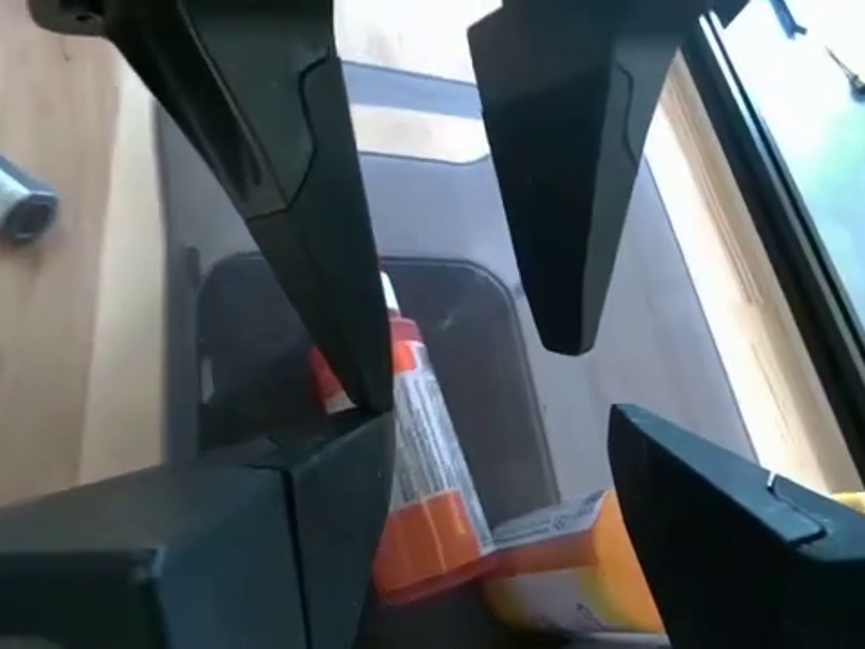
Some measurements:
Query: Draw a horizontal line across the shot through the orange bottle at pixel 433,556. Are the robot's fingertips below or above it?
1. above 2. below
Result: 1. above
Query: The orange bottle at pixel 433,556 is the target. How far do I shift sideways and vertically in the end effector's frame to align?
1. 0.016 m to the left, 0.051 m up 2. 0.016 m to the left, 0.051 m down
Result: 2. 0.016 m to the left, 0.051 m down
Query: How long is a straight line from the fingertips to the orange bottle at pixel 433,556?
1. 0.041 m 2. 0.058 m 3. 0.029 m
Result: 2. 0.058 m
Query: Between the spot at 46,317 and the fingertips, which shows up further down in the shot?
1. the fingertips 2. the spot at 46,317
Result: 1. the fingertips
